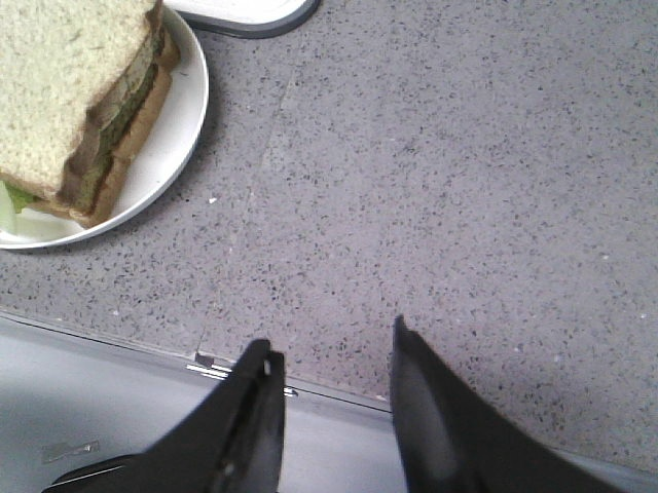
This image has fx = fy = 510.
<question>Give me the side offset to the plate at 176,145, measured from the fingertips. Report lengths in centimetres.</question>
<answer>left 9.0 cm</answer>
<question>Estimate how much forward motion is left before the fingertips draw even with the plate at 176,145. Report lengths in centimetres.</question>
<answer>~19.2 cm</answer>
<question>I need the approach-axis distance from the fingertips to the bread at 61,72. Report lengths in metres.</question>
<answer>~0.189 m</answer>
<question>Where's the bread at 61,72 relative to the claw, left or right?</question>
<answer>left</answer>
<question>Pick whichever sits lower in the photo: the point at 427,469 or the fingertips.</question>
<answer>the point at 427,469</answer>
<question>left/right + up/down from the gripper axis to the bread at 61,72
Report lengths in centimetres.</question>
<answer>left 14.7 cm and up 5.6 cm</answer>
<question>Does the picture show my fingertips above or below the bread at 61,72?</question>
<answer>below</answer>
